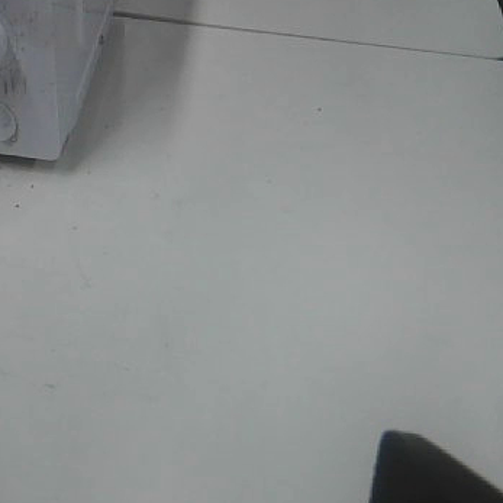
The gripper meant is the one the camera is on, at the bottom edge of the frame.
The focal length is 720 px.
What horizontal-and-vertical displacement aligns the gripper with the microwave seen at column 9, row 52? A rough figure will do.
9 centimetres left, 5 centimetres up

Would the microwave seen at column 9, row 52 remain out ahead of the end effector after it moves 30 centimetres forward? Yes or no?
yes

